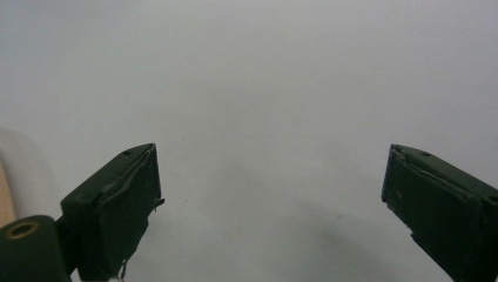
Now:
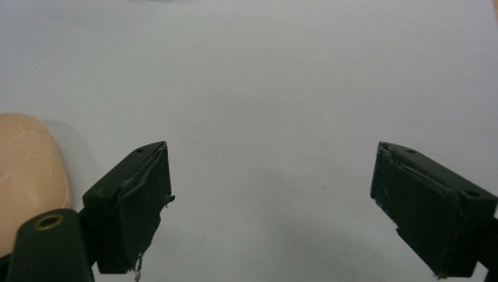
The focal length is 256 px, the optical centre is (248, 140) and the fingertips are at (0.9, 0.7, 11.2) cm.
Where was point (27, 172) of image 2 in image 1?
out of view
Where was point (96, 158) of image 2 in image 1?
[56, 172]
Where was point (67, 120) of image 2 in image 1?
[23, 128]
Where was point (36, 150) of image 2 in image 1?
out of view
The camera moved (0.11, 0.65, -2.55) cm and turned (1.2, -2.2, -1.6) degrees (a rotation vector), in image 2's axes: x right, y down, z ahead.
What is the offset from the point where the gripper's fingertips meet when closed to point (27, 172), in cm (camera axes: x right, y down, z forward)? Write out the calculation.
Match in image 1: out of view, so can't triangulate
Estimated depth: about 13.3 cm
Right of the camera = (x - centre x) * depth / focal length = (27 - 248) * 13.3 / 256 = -11.5 cm
Down from the camera = (y - centre y) * depth / focal length = (172 - 140) * 13.3 / 256 = 1.7 cm
From the fingertips = (right, down, depth) - fingertips = (-11.5, 1.7, 13.3) - (0.9, 0.7, 11.2) = (-12.4, 1.0, 2.1) cm
Between the fingers? no
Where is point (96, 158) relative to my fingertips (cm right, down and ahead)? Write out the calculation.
Match in image 1: (56, 172)
Lens distortion: small
Corrected for the turn = (56, 172) rotated by (-1.2, 2.2, 1.6) degrees = (70, 171)
Disparity in x = 70 - 96 = -26 px
Pixels from centre = 70 - 248 = -178 px
Depth = (focal length * move right - pixels from centre * move ahead) / disparity = (256 * 0.11 - (-178) * (-2.55)) / (-26) = (28.16 - 453.9) / (-26) = -425.74 / (-26) = 16.4 cm
Right of the camera = (x - centre x) * depth / focal length = (96 - 248) * 16.4 / 256 = -9.7 cm
Down from the camera = (y - centre y) * depth / focal length = (158 - 140) * 16.4 / 256 = 1.2 cm
From the fingertips = (right, down, depth) - fingertips = (-9.7, 1.2, 16.4) - (0.9, 0.7, 11.2) = (-10.6, 0.5, 5.2) cm
Between the fingers? no
